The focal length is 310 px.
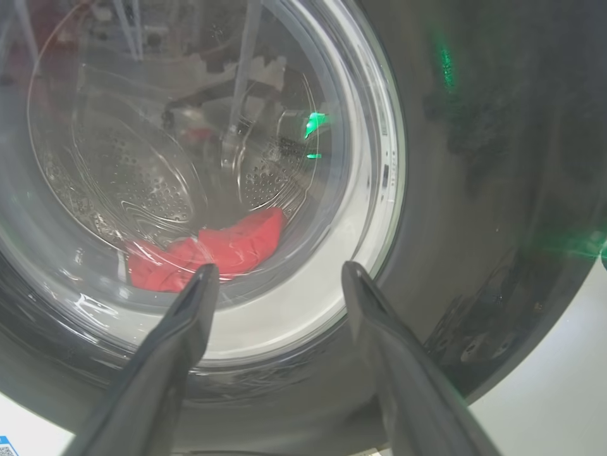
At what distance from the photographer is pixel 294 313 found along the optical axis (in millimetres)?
362

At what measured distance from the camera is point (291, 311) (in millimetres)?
362

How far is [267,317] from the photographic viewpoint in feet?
1.169

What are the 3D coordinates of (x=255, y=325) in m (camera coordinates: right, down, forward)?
(-0.053, 0.111, 0.338)

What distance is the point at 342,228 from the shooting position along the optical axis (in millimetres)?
338

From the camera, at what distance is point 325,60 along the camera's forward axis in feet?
0.868

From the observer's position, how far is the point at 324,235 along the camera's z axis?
33.7cm

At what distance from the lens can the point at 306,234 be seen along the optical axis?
1.098ft

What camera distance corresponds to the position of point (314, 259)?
34.8 centimetres

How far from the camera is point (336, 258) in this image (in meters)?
0.351

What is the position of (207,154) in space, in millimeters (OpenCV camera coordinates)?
(-102, -78, 324)

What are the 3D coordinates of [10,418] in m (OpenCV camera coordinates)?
(-0.348, 0.226, 0.312)
